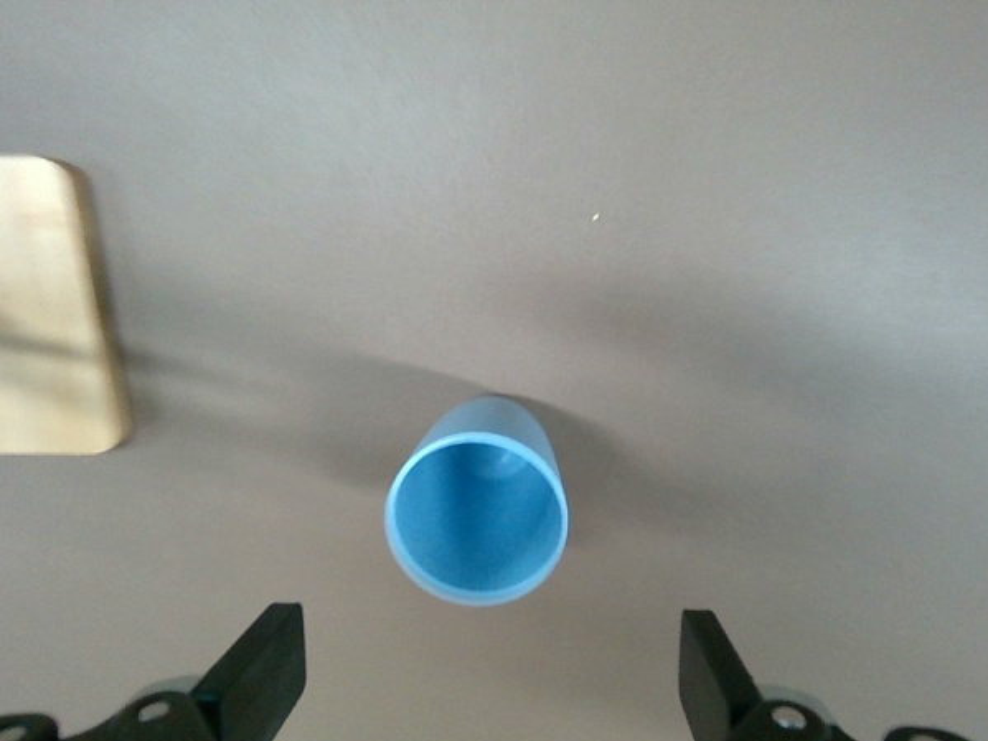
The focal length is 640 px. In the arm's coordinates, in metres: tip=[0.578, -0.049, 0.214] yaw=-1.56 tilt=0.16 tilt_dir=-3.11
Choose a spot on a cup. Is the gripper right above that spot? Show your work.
Cup: pixel (479, 507)
Going straight down, the gripper lands at: (513, 421)
Error right in the image: about -0.019 m
Error up in the image: about -0.041 m
Image right, in the arm's axes = (cos(yaw), sin(yaw)) = (cos(-1.56), sin(-1.56)) = (0.011, -1.000)
Image up, in the arm's axes = (-sin(yaw), cos(yaw)) = (1.000, 0.011)
Move = error right * image right + error up * image up = -0.019 * (0.011, -1.000) + (-0.041) * (1.000, 0.011) = (-0.041, 0.019) m
Goal = tip + move = (0.578, -0.049) + (-0.041, 0.019) = (0.537, -0.030) m
Length of the move = sqrt((-0.041)^2 + 0.019^2) = 0.045 m
Lined up (within 0.02 m)? 0.045 >= 0.02, so no
